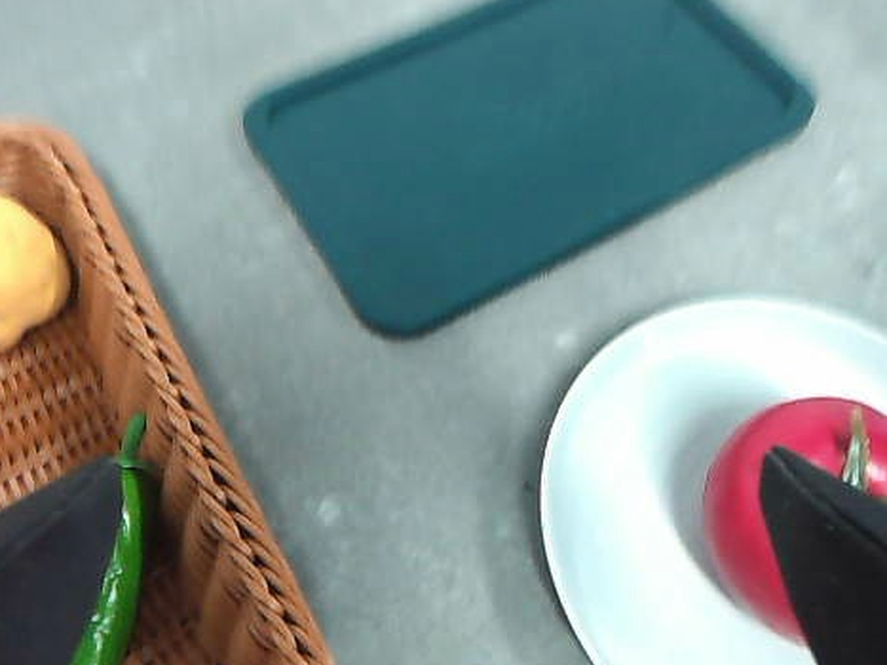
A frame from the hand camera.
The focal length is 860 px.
Query: If you want to line up with the plate at (648,411), is it a left or a right move?
[a] left
[b] right
Result: [b]
Query: Which sits nearest the claw tips: the dark green tray at (451,162) or the tomato at (813,428)?
[a] the tomato
[b] the dark green tray
Result: [a]
Query: If we only count the gripper's forward direction, how far is the plate at (648,411) from the fingertips?
[a] 8.3 inches
[b] 38.1 inches
[c] 17.8 inches
[d] 3.9 inches
Result: [a]
